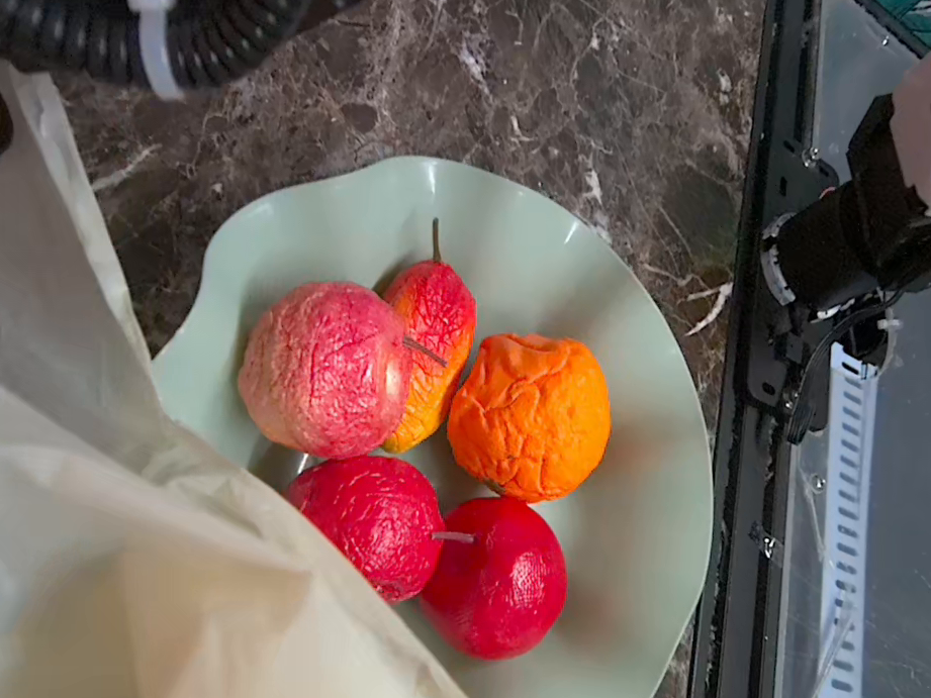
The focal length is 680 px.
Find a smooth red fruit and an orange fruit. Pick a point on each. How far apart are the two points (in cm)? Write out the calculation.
Smooth red fruit: pixel (493, 597), depth: about 25.1 cm
Orange fruit: pixel (534, 403), depth: about 26.8 cm
Difference in the image plane: about 6.9 cm
Depth difference = 26.8 - 25.1 = 1.7 cm
Straight-line distance = sqrt(difference in the image plane^2 + depth difference^2) = sqrt(6.9^2 + 1.7^2) = 7.1 cm
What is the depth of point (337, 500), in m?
0.230
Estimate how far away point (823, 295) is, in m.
0.422
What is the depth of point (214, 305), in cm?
22.1
